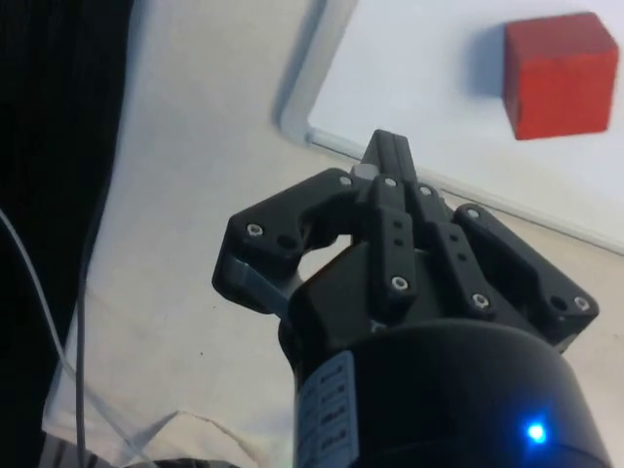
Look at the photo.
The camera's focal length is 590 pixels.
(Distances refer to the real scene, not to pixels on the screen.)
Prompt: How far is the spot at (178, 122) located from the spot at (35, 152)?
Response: about 818 millimeters

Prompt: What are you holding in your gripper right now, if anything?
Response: Nothing, the fingers are closed and empty

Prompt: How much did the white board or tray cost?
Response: I can't tell from the photo

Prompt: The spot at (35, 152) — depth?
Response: about 1104 millimeters

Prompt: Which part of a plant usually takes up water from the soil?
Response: The roots

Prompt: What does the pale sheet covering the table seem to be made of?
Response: Fabric, by the look of it

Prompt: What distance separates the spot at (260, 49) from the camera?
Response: about 369 millimeters

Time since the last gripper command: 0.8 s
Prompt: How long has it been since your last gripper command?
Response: It has been 0.8 seconds since the last gripper command.

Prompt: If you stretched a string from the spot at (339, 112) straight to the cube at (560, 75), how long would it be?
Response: about 137 millimeters

